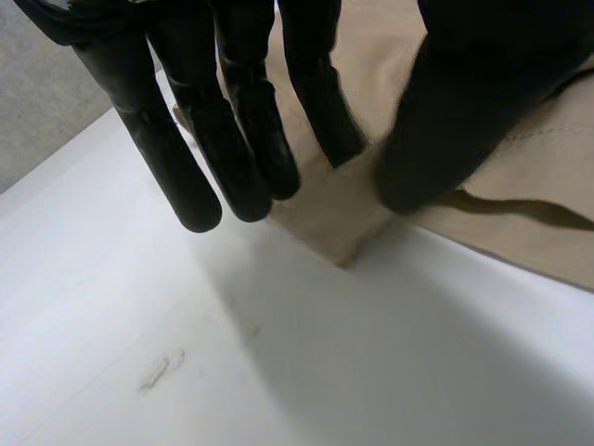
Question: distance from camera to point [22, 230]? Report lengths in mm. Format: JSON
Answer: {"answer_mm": 395}

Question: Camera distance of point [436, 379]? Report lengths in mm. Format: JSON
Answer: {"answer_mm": 113}

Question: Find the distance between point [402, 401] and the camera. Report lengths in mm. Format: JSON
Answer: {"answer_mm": 114}

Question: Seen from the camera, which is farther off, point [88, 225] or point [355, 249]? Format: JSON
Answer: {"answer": "point [88, 225]"}

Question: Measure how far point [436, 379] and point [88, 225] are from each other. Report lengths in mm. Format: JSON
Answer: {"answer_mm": 307}

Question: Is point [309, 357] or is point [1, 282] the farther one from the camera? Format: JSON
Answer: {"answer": "point [1, 282]"}

